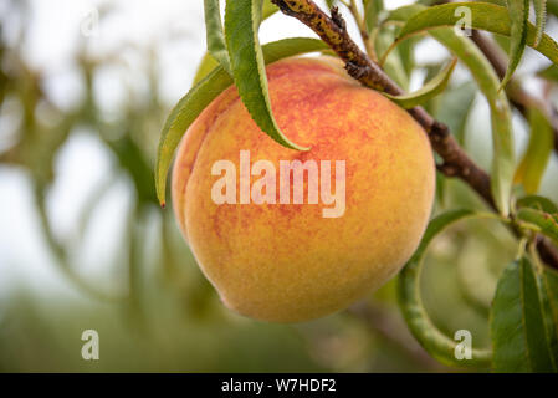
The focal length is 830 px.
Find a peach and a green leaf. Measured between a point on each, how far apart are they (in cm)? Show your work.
Peach: pixel (296, 231), depth ≈ 21.5 cm
Green leaf: pixel (497, 113), depth ≈ 25.6 cm
Difference in the image plane ≈ 7.2 cm
Depth difference = 25.6 − 21.5 = 4.1 cm
Distance = √(difference in the image plane² + depth difference²) = √(7.2² + 4.1²) = 8.3 cm
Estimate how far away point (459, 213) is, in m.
0.277
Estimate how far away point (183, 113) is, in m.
0.213
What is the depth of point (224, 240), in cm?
22.3
